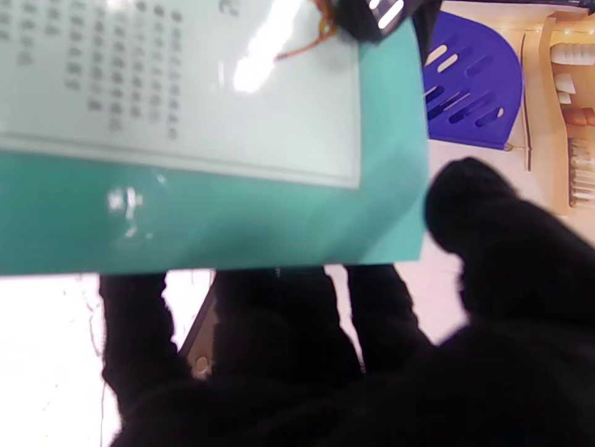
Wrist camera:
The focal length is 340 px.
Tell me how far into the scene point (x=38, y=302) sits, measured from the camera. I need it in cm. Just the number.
23.0
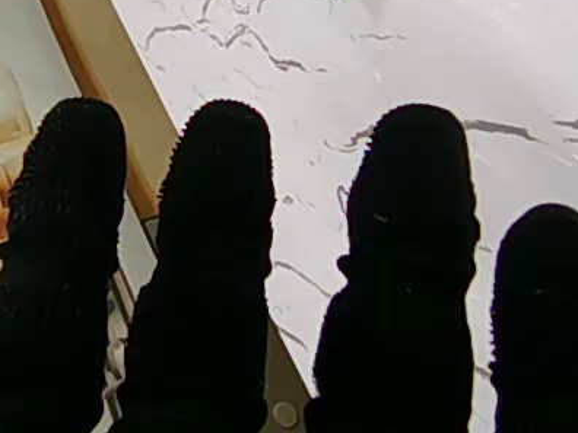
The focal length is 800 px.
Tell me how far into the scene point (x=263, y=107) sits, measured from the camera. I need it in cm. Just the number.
38.5
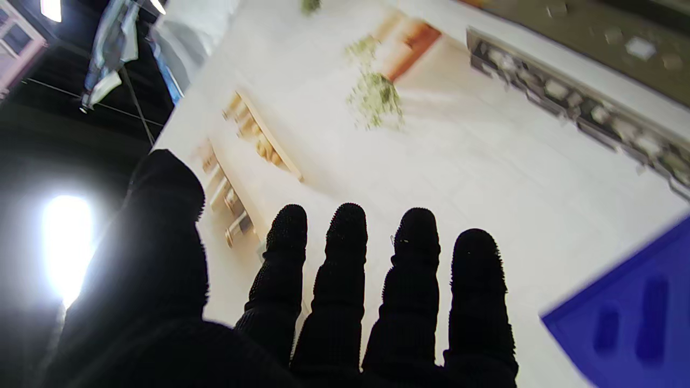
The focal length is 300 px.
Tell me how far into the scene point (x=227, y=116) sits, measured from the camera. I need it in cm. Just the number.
98.2
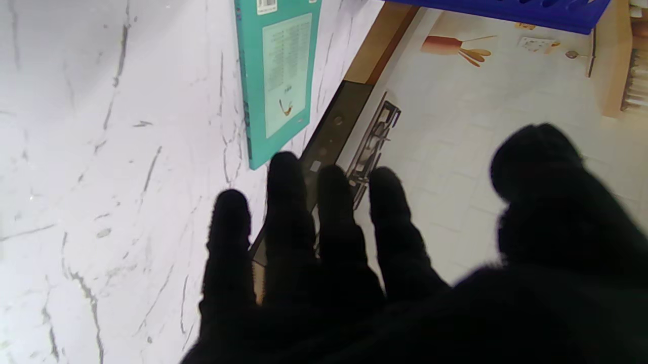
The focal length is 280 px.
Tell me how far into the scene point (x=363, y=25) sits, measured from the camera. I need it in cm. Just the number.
67.3
